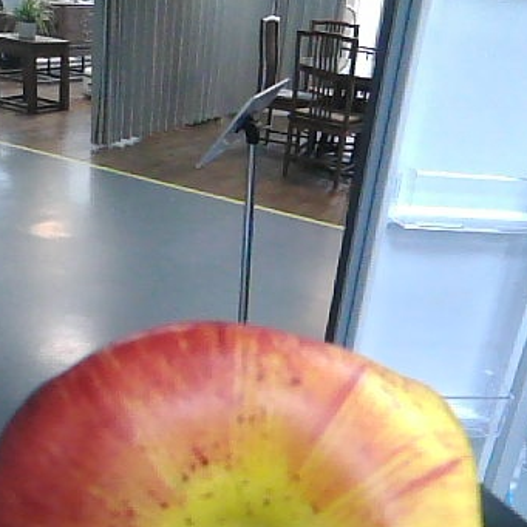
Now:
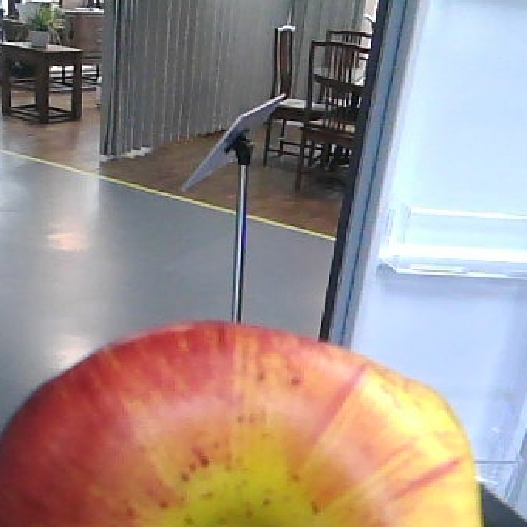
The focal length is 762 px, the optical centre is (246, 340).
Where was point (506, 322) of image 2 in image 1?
[498, 274]
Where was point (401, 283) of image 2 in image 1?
[407, 240]
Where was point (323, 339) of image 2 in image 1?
[337, 292]
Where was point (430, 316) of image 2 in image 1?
[432, 269]
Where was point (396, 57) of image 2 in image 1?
[403, 41]
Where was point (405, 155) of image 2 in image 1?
[411, 126]
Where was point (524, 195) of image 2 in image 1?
[513, 161]
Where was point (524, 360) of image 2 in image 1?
[514, 309]
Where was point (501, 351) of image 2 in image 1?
[494, 301]
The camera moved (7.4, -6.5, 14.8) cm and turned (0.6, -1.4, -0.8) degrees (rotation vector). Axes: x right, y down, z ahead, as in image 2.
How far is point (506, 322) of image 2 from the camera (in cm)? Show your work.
Same point in image 1: (498, 274)
Lens distortion: small
With the camera's turn undone = (498, 274) rotated by (-0.6, 1.4, 0.8) degrees = (519, 285)
Parallax in y = 285 - 322 = -37 px
Pixels from centre = 285 - 340 = -55 px
Depth = (focal length * move down - pixels from centre * move ahead) / parallax = (762 * (-6.5) - (-55) * 14.8) / (-37) = (-4953 - (-814)) / (-37) = -4139 / (-37) = 111.9 cm
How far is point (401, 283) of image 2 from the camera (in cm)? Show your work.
Same point in image 1: (407, 240)
Lens distortion: small
With the camera's turn undone = (407, 240) rotated by (-0.6, 1.4, 0.8) degrees = (428, 250)
Parallax in y = 250 - 283 = -33 px
Pixels from centre = 250 - 340 = -90 px
Depth = (focal length * move down - pixels from centre * move ahead) / parallax = (762 * (-6.5) - (-90) * 14.8) / (-33) = (-4953 - (-1332)) / (-33) = -3621 / (-33) = 109.7 cm
